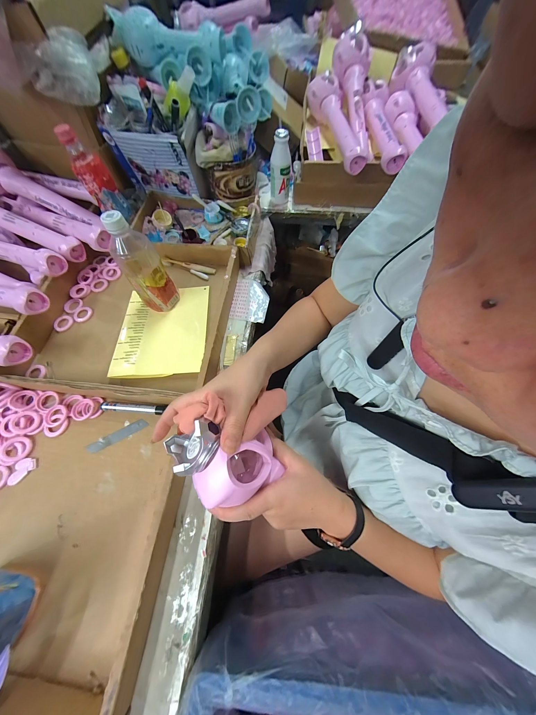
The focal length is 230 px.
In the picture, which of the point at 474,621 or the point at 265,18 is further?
the point at 265,18

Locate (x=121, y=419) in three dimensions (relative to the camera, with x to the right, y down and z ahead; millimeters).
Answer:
(-252, 106, 389)

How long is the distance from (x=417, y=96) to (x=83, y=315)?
38.23 inches

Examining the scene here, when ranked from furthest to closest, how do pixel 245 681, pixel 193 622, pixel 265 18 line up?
1. pixel 265 18
2. pixel 193 622
3. pixel 245 681

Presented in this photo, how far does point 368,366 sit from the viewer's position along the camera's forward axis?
256 mm

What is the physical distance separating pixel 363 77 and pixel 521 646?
3.294 ft

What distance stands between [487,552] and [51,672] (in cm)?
48.5

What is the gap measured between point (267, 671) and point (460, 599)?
9.66 inches

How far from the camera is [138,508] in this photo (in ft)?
1.094

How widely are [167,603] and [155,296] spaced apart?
0.472 metres

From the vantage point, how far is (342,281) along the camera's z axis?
0.856ft

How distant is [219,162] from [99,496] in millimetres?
698

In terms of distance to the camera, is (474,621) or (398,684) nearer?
(474,621)

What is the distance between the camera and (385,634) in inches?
11.77

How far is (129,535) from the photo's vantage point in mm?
317

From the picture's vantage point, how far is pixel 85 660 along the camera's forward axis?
0.271 meters

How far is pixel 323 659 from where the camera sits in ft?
0.877

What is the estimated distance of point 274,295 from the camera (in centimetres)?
98.3

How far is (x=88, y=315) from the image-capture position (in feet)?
1.580

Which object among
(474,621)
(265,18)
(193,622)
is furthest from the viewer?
(265,18)

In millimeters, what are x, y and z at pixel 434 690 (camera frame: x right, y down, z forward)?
(183, 366, 248)

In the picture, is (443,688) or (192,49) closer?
(443,688)

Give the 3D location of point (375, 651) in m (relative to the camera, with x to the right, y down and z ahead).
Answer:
(0.133, 0.365, 0.281)
